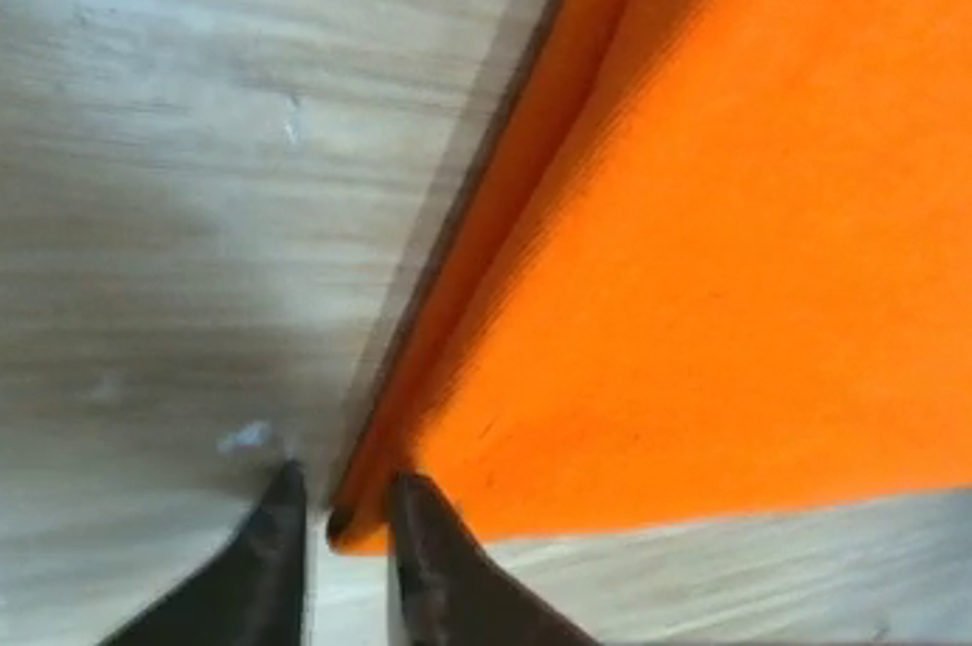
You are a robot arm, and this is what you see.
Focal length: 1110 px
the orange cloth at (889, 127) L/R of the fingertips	Right.
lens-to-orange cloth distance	17 cm.
